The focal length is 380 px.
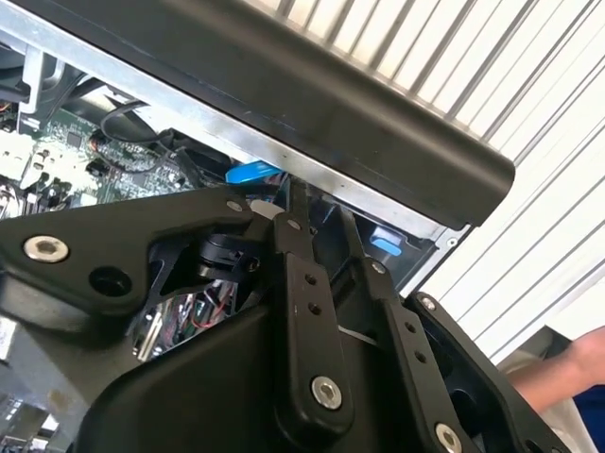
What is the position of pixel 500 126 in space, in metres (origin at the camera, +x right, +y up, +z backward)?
(0.167, 0.082, -0.312)

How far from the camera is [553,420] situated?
0.638 meters

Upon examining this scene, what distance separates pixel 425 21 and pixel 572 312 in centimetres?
51.8

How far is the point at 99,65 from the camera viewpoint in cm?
14.2

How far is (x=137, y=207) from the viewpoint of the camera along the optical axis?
9.2 cm

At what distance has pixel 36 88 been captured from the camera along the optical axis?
15.6 cm

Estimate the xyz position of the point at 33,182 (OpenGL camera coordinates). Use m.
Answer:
(-0.242, 0.038, -0.335)

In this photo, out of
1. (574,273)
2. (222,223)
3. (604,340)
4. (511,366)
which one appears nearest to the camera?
(222,223)

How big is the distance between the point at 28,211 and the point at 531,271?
496 mm

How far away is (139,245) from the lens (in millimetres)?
80

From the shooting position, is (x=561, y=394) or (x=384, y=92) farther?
(x=561, y=394)

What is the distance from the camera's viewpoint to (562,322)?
1.892ft

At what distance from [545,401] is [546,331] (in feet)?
0.372

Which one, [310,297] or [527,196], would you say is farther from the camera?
[527,196]

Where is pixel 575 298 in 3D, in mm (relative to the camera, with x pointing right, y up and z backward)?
(304, -82, -410)

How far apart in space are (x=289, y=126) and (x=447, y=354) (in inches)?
4.00

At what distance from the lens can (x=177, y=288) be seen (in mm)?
110

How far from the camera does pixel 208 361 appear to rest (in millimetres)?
69

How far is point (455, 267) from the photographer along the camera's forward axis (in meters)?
0.390

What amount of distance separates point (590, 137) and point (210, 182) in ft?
1.073

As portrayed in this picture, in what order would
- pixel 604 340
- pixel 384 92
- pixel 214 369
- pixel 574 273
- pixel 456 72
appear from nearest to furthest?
pixel 214 369 → pixel 384 92 → pixel 456 72 → pixel 574 273 → pixel 604 340

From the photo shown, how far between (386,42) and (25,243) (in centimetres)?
27.9

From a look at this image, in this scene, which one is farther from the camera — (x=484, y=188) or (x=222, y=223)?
(x=484, y=188)
